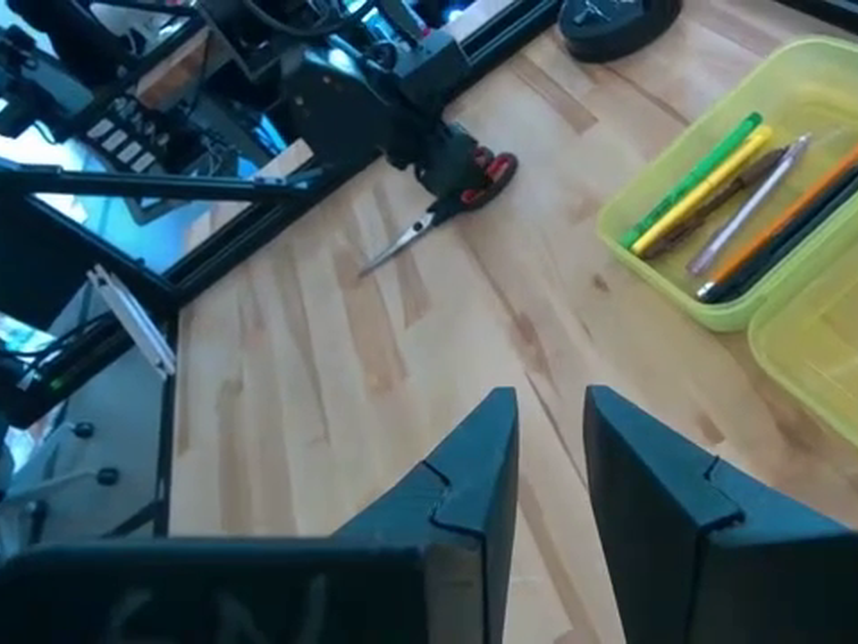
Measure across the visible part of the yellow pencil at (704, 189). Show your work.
Real size: about 13.5 cm
Endpoints: (635, 253), (769, 130)
Apparent size = sqrt((769 - 635)^2 + (253 - 130)^2) = 182 px
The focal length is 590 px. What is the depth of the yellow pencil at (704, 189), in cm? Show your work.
Distance = focal length * real size / apparent size = 590 * 13.5 / 182 = 43.8 cm
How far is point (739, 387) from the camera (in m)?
0.351
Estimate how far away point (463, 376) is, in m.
0.459
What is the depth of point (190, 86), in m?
1.531
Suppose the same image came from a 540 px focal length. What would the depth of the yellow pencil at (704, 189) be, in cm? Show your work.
Distance = focal length * real size / apparent size = 540 * 13.5 / 182 = 40.1 cm
